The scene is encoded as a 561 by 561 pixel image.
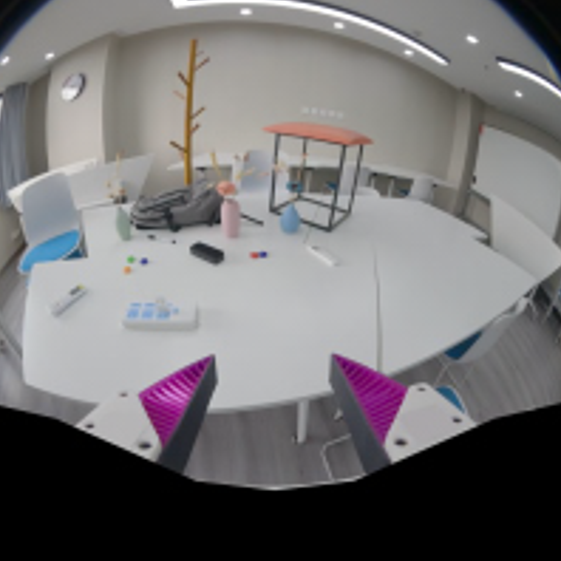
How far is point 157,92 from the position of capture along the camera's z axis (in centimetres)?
200.1

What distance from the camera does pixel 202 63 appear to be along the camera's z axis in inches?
39.28

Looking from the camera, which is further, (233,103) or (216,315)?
(233,103)

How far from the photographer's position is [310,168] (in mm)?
2756

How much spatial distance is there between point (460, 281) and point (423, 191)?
2.715 metres

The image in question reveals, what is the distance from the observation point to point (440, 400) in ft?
0.277

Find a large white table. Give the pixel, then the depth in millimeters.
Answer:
[327, 304], 737 millimeters

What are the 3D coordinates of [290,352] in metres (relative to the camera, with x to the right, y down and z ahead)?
(0.024, 0.175, 0.583)

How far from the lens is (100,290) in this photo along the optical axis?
0.667 m

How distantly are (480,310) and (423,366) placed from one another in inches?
38.05

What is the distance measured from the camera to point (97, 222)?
3.545 feet

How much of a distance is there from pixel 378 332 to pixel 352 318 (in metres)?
0.089

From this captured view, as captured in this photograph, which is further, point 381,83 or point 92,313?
point 381,83

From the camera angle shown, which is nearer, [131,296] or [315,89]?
[131,296]

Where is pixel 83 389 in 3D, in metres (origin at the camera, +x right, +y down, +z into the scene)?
(-0.458, 0.268, 0.390)

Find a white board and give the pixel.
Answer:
(514, 162)

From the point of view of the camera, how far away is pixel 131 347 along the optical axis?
52.8cm

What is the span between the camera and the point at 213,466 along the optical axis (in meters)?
0.941

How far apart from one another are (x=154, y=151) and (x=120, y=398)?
10.729 ft

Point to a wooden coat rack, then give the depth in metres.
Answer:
(191, 106), 1.193 metres

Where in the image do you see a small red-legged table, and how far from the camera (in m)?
[318,134], 0.885 m
